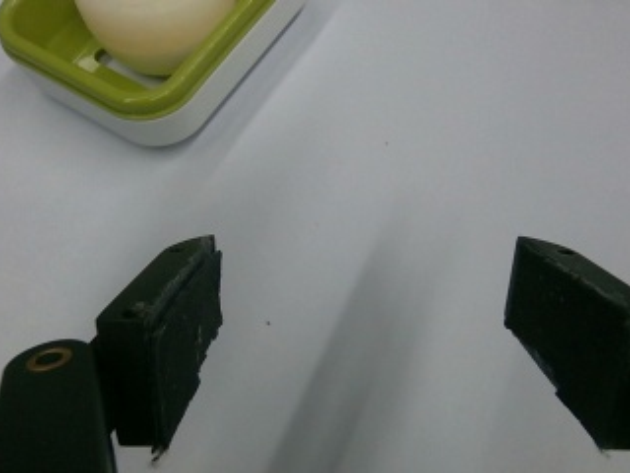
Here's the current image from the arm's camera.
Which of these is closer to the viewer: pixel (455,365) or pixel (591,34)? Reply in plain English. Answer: Pixel (455,365) is the nearer one.
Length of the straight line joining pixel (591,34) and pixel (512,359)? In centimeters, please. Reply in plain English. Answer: Somewhere around 18.5 cm.
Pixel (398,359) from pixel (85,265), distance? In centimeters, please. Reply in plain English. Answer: About 13.4 cm, straight-line.
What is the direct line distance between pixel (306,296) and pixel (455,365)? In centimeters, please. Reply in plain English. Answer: Somewhere around 6.5 cm.
